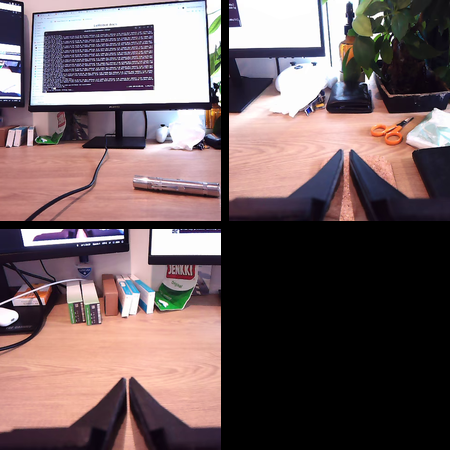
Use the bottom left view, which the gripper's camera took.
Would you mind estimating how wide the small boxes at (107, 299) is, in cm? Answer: I'd say 3.1 cm.
